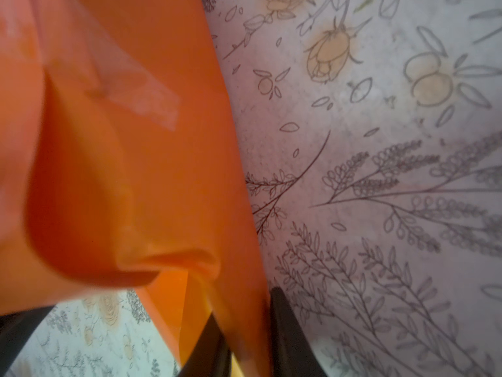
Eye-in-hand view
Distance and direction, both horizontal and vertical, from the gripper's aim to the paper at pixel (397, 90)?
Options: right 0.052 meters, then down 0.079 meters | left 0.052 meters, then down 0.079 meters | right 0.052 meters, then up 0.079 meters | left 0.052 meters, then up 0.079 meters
right 0.052 meters, then up 0.079 meters
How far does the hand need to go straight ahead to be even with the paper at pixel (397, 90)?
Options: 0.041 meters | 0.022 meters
0.022 meters
